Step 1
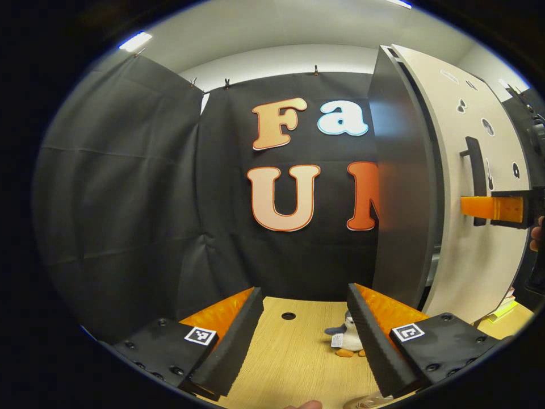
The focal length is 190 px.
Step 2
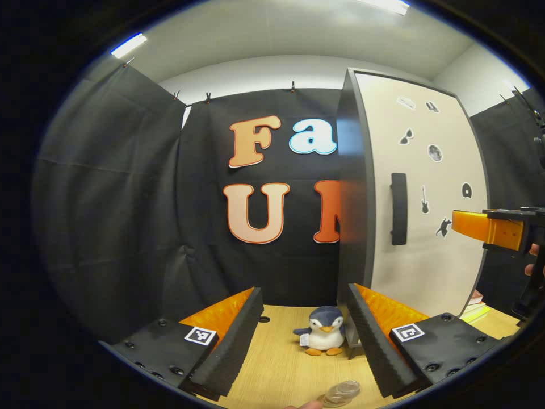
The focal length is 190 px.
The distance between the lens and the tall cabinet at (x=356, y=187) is 0.39 meters.
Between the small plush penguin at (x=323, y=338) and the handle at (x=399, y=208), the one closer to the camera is the handle.
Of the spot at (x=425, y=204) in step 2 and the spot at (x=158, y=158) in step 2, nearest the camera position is the spot at (x=425, y=204) in step 2.
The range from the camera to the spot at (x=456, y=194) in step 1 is 0.16 meters.
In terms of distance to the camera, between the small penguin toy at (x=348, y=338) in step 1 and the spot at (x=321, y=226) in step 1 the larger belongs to the spot at (x=321, y=226) in step 1.
